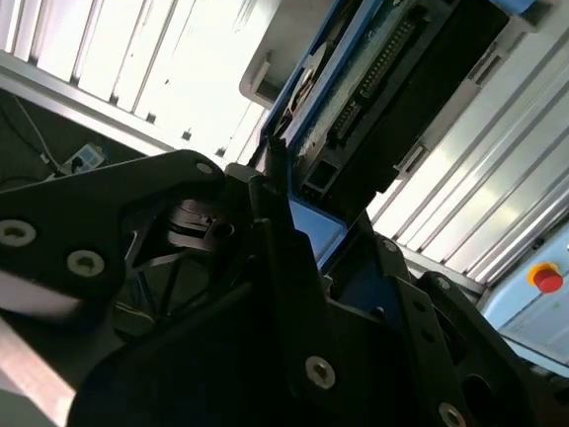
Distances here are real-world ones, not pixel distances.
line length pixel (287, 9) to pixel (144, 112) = 17.5 cm
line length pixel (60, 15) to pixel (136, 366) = 39.9 cm
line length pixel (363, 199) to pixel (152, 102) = 33.2 cm
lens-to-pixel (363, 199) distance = 12.6 cm
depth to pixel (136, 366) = 6.0 cm
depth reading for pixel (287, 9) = 35.1 cm
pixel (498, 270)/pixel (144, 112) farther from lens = pixel (498, 270)
